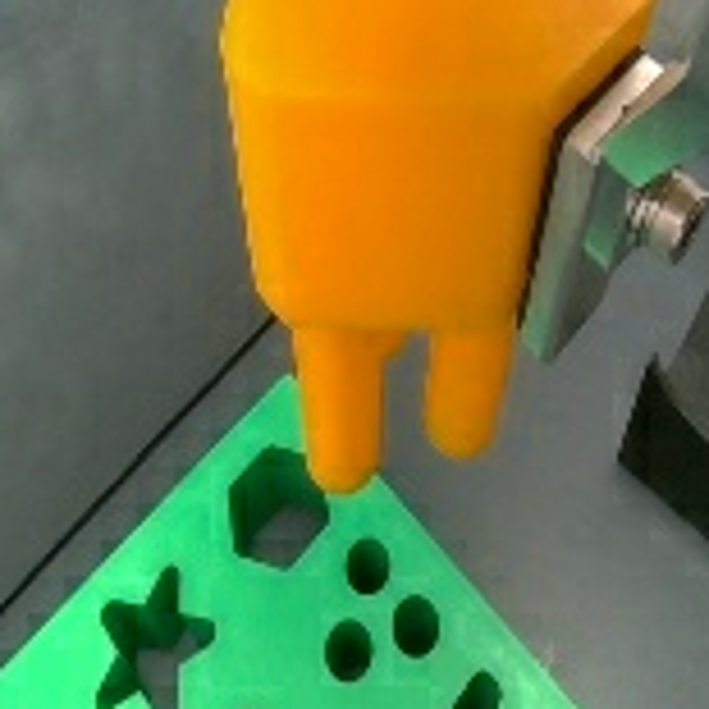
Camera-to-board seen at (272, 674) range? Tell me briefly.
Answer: Somewhere near 32.6 centimeters.
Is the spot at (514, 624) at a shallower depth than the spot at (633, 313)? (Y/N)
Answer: Y.
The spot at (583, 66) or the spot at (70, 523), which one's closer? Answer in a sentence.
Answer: The nearer one is the spot at (583, 66).
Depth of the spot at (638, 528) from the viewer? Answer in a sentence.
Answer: The spot at (638, 528) sits about 39.5 centimeters away.
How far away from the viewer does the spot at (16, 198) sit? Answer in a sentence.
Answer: The spot at (16, 198) sits about 39.7 centimeters away.
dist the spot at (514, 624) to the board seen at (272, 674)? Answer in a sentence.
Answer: My estimate is 13.2 centimeters.
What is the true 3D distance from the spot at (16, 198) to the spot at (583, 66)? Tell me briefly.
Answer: Somewhere around 36.8 centimeters.
